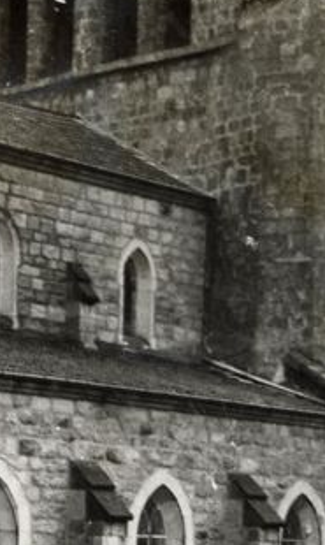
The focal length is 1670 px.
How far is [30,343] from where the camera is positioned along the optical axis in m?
24.0

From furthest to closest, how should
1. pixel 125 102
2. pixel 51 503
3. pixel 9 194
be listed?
pixel 125 102 > pixel 9 194 > pixel 51 503

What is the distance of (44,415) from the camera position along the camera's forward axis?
19974 millimetres

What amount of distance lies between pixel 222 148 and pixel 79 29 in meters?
4.53

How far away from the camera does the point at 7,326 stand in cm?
2460

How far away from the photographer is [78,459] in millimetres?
20309

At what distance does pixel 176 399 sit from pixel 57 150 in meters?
6.34

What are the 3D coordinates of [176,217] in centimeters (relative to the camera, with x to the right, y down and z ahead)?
(23, -91, 2757)

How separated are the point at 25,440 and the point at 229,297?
27.3ft

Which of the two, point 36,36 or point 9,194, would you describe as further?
point 36,36

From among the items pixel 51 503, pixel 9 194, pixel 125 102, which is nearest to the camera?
pixel 51 503

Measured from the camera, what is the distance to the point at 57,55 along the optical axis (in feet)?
106

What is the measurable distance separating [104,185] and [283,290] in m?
3.34

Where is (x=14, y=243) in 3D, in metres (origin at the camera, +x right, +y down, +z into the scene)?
(-2.19, -0.43, 25.00)

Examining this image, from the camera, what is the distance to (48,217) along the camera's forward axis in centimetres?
2554

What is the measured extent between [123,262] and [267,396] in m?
3.73

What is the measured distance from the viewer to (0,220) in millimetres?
24963

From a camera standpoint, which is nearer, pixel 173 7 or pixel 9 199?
pixel 9 199

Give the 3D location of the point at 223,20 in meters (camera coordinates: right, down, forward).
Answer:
(1.05, -4.31, 28.53)

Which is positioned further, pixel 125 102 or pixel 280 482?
pixel 125 102

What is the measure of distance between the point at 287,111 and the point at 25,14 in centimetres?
790

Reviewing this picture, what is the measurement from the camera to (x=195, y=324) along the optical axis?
27.6 m

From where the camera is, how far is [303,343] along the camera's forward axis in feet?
86.5
